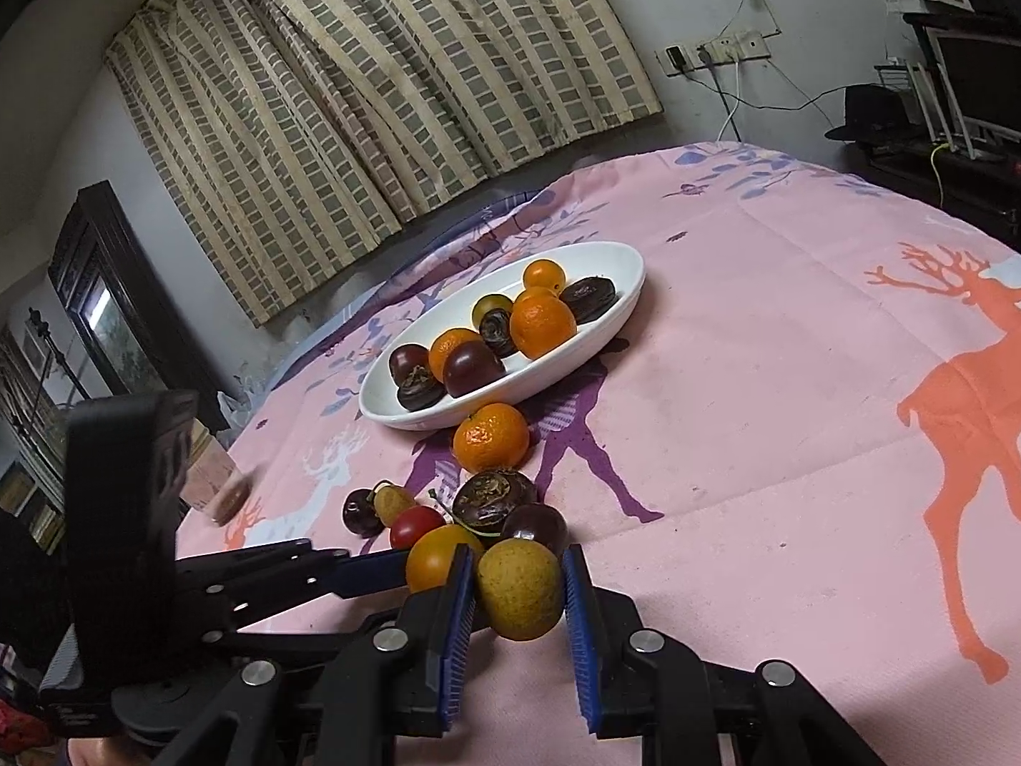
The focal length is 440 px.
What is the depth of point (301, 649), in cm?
10.9
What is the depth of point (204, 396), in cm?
142.4
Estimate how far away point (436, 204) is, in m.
1.043
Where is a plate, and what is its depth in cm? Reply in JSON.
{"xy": [602, 257], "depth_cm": 36.2}
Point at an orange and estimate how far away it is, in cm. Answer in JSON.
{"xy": [490, 438], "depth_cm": 23.3}
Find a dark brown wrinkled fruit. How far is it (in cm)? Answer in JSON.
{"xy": [590, 296], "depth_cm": 30.5}
